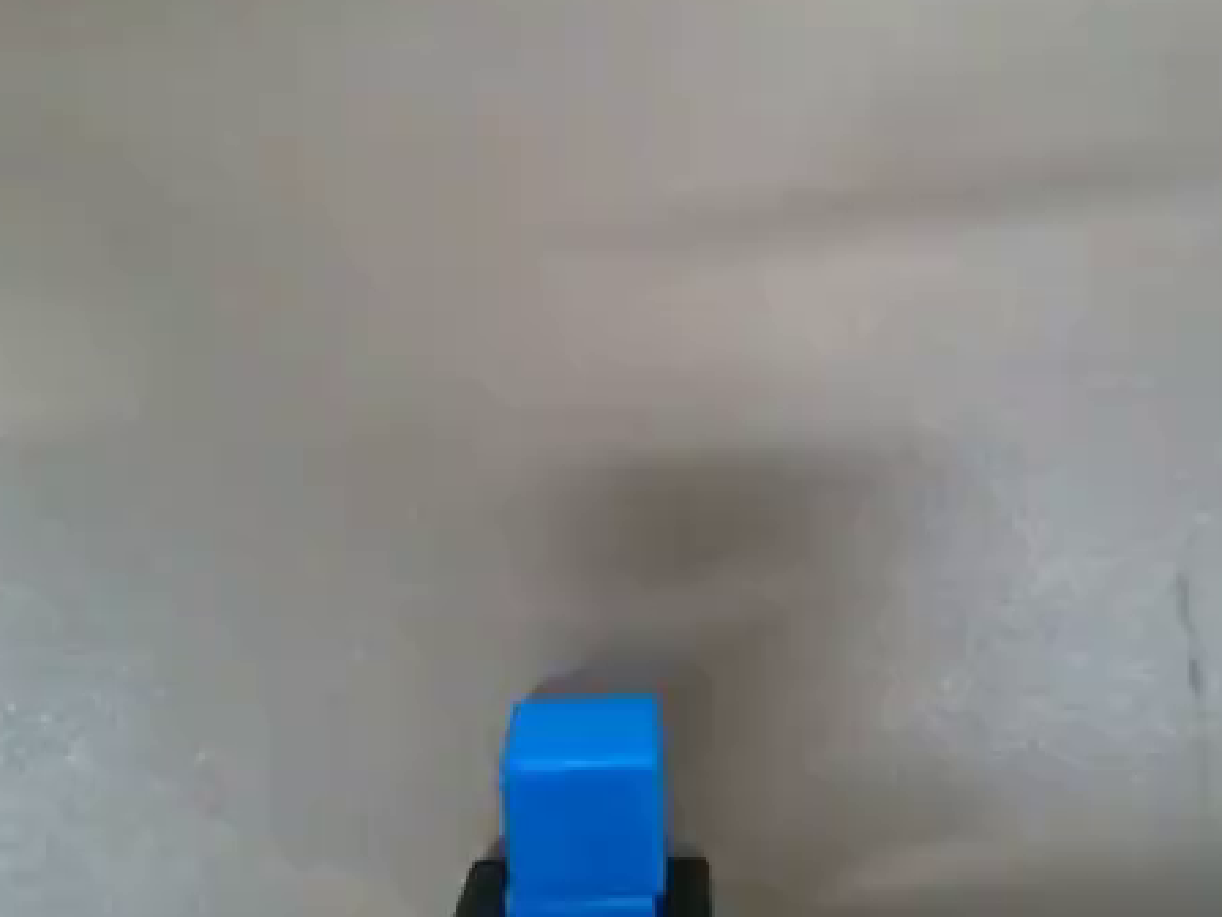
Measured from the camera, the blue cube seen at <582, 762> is 5.1 in away.
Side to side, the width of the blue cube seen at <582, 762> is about 0.8 in.
